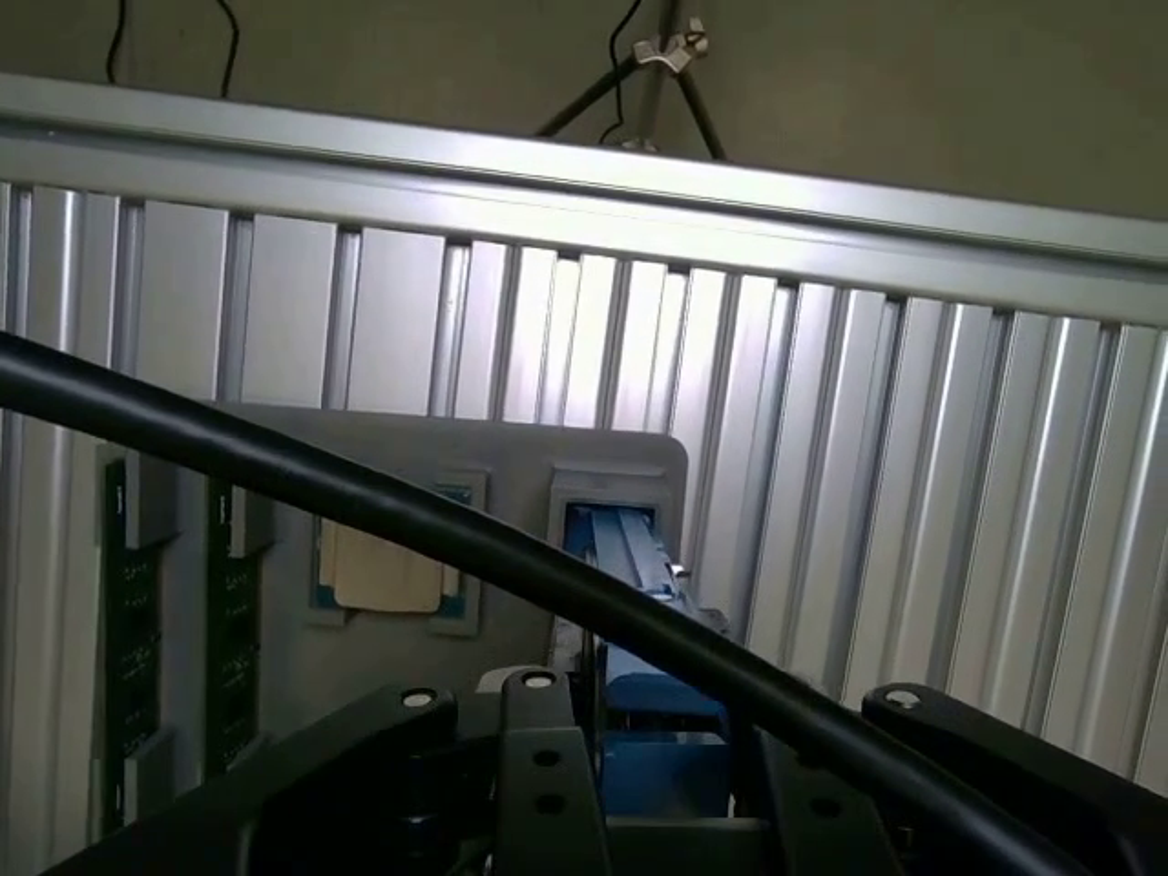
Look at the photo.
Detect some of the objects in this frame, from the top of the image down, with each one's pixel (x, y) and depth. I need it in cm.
- black tripod: [677, 53]; 70.1 cm
- beige square plate: [364, 572]; 24.7 cm
- green circuit board: [232, 583]; 24.5 cm
- blue metal part: [665, 752]; 10.6 cm

